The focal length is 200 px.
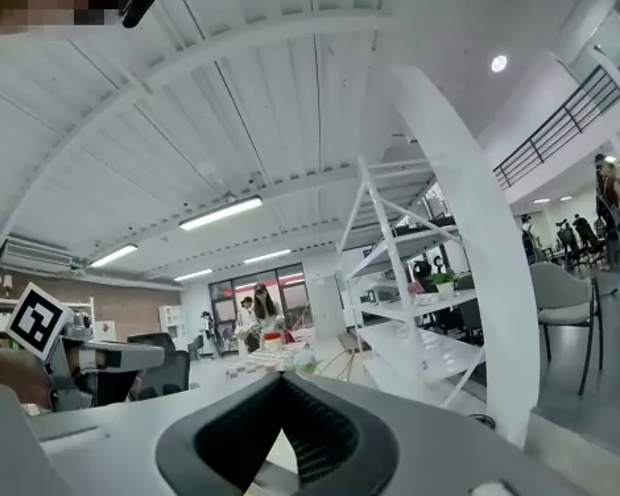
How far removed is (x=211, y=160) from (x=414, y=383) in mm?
2657

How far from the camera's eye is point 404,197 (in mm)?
1620

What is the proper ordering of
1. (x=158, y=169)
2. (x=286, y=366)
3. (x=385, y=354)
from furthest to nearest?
(x=158, y=169)
(x=385, y=354)
(x=286, y=366)

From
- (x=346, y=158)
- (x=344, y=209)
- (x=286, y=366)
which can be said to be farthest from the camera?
(x=344, y=209)

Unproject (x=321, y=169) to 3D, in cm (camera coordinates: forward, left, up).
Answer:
(271.0, -16.7, 108.6)

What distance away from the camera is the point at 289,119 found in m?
1.798

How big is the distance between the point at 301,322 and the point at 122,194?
437.3 cm

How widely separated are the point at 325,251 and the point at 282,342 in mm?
3387

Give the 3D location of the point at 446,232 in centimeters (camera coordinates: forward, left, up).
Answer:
(108.8, -80.7, 10.4)

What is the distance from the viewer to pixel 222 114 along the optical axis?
1508 mm

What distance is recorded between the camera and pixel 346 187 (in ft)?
10.913

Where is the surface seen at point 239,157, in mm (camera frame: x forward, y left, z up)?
(2082, 769, 1038)

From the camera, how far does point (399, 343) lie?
1744mm

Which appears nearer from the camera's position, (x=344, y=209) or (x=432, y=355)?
(x=432, y=355)

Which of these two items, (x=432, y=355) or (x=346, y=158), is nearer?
(x=432, y=355)

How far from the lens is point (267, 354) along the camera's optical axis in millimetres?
1757

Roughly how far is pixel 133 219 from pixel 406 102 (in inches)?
139.63

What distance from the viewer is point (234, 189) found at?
8.479 feet

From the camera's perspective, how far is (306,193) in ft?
10.558

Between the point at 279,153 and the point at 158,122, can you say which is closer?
the point at 158,122

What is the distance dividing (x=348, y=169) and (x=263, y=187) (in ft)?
4.026

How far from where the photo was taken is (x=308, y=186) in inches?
106.33

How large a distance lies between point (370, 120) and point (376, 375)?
282.7 cm
